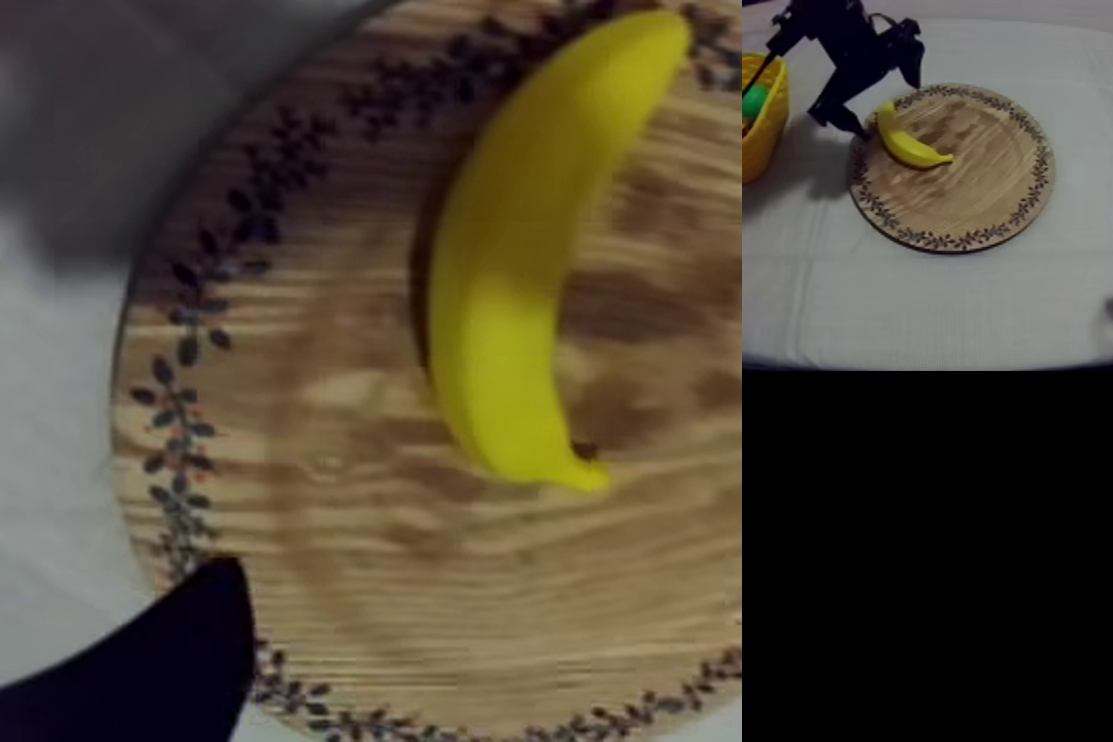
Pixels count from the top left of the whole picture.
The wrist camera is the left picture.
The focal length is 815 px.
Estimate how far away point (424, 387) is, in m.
0.245
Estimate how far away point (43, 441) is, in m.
0.224
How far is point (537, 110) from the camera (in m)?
0.204
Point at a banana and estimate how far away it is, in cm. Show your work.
Position in the image: (527, 269)
Opposite edges: (498, 477), (581, 35)
Apparent span = √((581 - 498)² + (477 - 35)²) = 450 px
True span ≈ 13.0 cm
Distance = focal length · true span / apparent span = 815 · 13.0 / 450 = 23.5 cm
